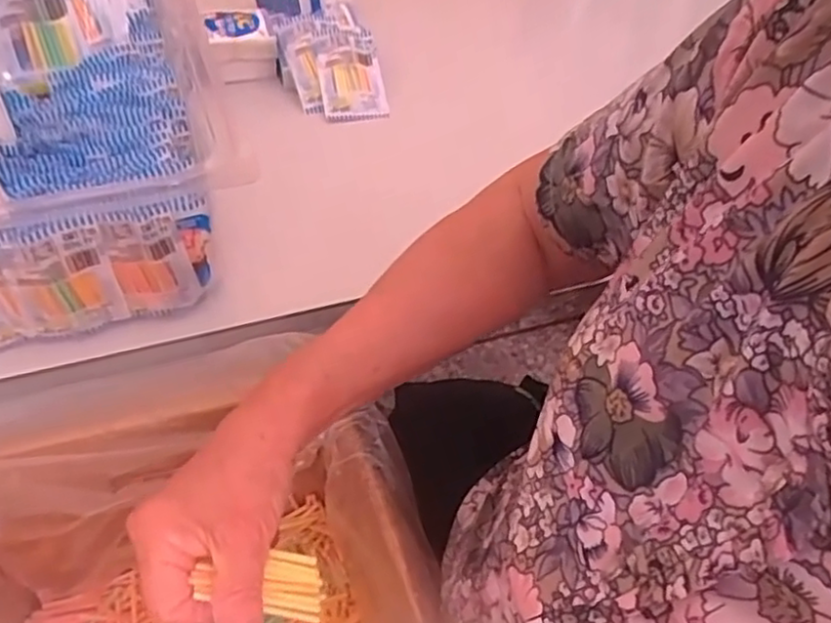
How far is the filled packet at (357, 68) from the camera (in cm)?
68.3
